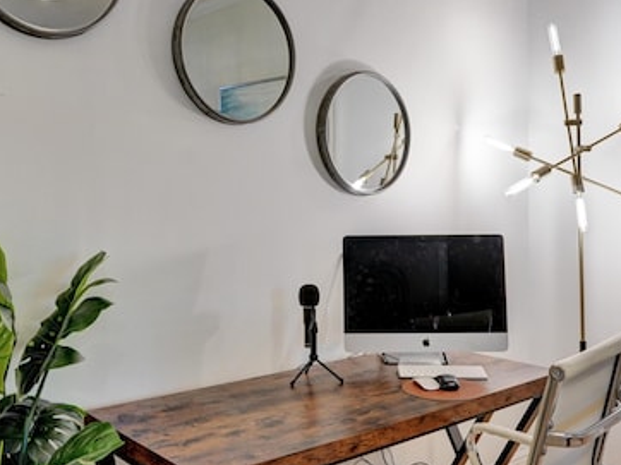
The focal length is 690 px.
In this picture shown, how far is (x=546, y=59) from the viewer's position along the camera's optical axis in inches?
128

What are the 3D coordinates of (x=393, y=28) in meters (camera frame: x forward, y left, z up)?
(2.71, -0.32, 0.79)

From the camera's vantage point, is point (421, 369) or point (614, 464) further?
point (614, 464)

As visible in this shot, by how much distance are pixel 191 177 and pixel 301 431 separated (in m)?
0.83

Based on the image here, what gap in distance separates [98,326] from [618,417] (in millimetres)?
1322

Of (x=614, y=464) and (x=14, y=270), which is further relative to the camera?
(x=614, y=464)

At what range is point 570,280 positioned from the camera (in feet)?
10.5

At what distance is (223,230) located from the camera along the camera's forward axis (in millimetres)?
2176

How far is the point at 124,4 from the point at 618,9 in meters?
2.15

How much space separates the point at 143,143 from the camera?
77.8 inches

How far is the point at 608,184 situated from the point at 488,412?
1.44 meters

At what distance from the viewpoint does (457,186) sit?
296 cm

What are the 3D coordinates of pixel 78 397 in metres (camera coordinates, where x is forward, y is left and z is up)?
(1.83, 0.63, -0.44)

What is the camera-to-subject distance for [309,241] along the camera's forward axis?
2423 mm

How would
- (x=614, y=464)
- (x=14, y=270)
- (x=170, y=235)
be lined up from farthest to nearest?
(x=614, y=464) > (x=170, y=235) > (x=14, y=270)

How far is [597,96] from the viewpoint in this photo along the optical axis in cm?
309

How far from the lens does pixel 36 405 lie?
1.46m

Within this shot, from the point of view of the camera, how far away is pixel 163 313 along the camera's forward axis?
79.7 inches

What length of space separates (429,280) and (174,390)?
93 cm

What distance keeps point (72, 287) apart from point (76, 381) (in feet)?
1.33

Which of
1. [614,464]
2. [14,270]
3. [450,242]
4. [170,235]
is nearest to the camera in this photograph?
[14,270]

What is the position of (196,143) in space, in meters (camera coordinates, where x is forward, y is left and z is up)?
(2.10, 0.35, 0.27)

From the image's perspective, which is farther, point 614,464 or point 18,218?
point 614,464
